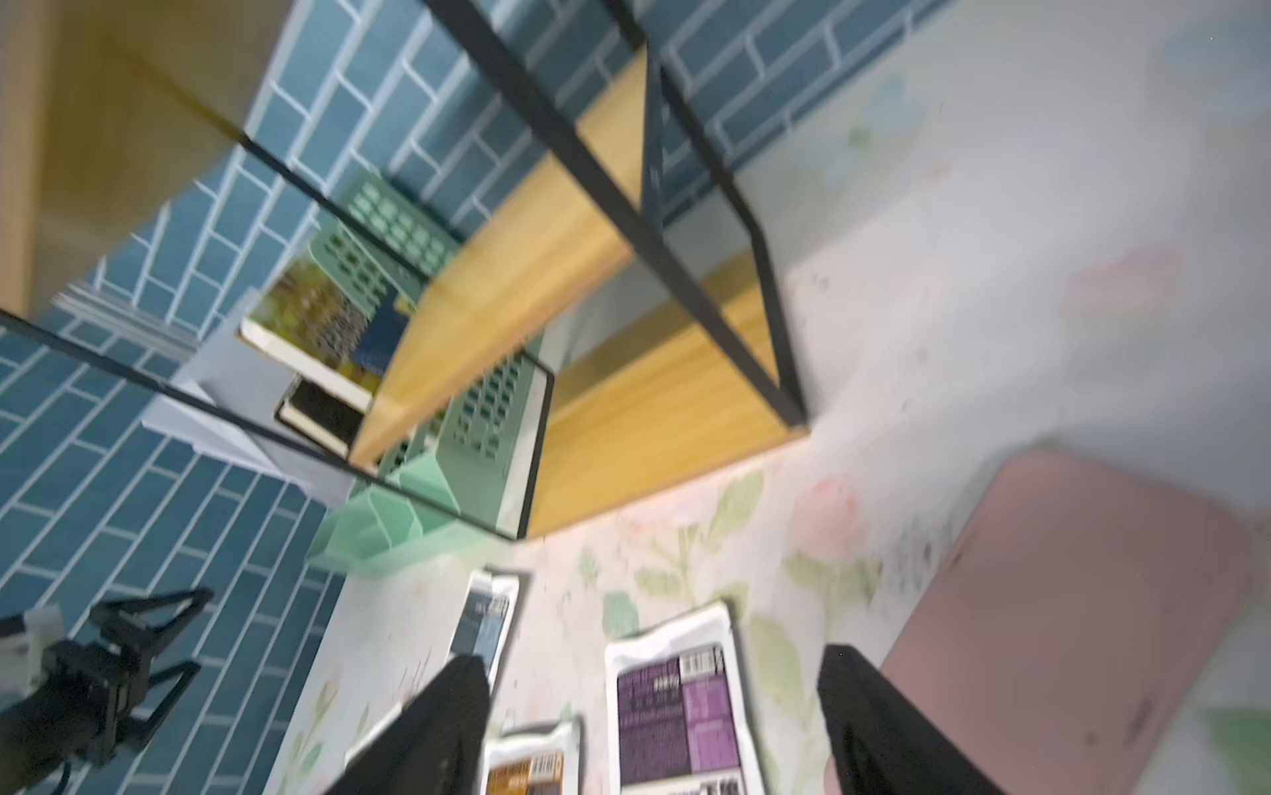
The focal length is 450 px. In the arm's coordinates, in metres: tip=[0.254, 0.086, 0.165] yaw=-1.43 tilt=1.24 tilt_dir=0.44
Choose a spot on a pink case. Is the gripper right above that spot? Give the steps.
Pink case: pixel (1066, 627)
Going straight down, the gripper lands at: (899, 730)
Error right in the picture ≈ 0.072 m
Error up in the picture ≈ 0.022 m
Picture right, in the arm's axes = (cos(yaw), sin(yaw)) = (cos(-1.43), sin(-1.43)) = (0.140, -0.990)
Picture up, in the arm's axes = (-sin(yaw), cos(yaw)) = (0.990, 0.140)
Move = error right × picture right + error up × picture up = 0.072 × (0.140, -0.990) + 0.022 × (0.990, 0.140) = (0.032, -0.068) m
New position = tip + move = (0.254, 0.086) + (0.032, -0.068) = (0.286, 0.018) m
Distance to move = √(0.032² + (-0.068)²) = 0.075 m
Lined up (within 0.02 m)? 0.075 ≥ 0.02, so no
